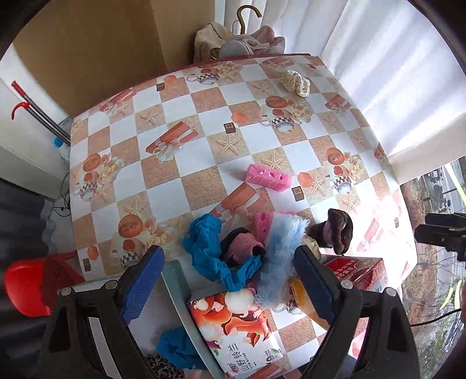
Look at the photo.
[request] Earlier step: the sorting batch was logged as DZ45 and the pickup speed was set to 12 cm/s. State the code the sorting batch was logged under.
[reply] The sorting batch was logged as DZ45.
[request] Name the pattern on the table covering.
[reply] checks with starfish and shells
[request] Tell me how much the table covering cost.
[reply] I can't tell its price from a photo.
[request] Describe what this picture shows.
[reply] A wrist or gripper camera looks down on a table with a patterned covering, where crumpled cloths lie near some boxes and a small pink object sits apart from them, with black gripper parts at the bottom.
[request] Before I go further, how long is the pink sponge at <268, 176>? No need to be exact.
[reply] 7 cm
